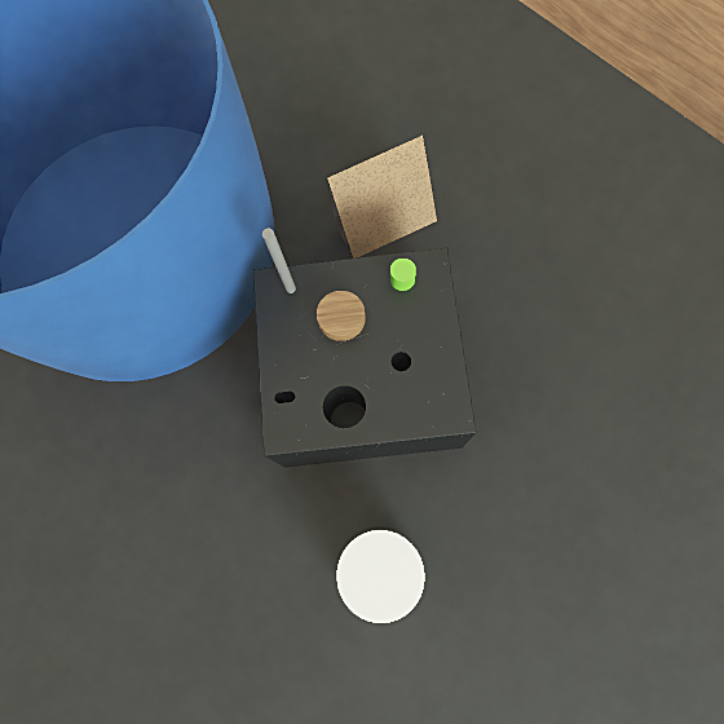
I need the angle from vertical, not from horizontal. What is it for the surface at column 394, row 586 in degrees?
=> 90°
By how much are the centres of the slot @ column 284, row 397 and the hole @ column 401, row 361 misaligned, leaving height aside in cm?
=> 6.6 cm
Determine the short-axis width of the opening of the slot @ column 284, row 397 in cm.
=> 0.6 cm
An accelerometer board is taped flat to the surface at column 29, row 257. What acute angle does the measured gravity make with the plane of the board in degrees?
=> 90°
